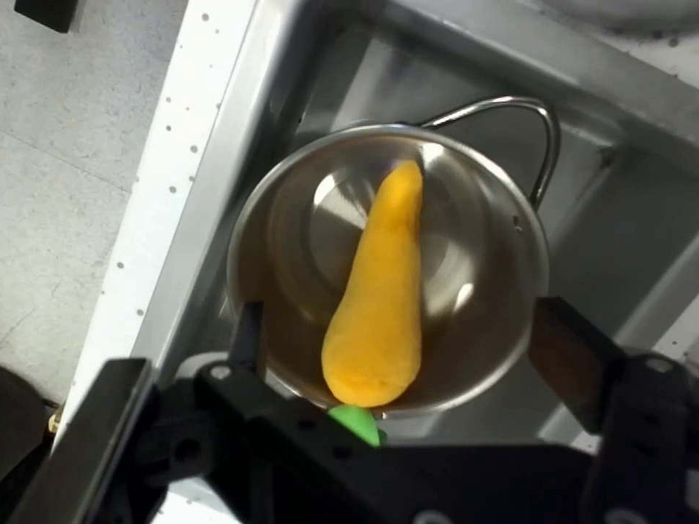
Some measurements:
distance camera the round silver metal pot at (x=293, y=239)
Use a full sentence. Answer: The camera's distance to the round silver metal pot at (x=293, y=239) comes out to 234 millimetres.
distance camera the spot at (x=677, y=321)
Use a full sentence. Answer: The camera's distance to the spot at (x=677, y=321) comes out to 219 millimetres.
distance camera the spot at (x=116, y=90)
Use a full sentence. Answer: The camera's distance to the spot at (x=116, y=90) comes out to 747 millimetres.
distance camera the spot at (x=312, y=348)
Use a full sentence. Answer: The camera's distance to the spot at (x=312, y=348) comes out to 245 millimetres.
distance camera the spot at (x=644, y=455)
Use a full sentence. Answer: The camera's distance to the spot at (x=644, y=455) comes out to 89 millimetres.
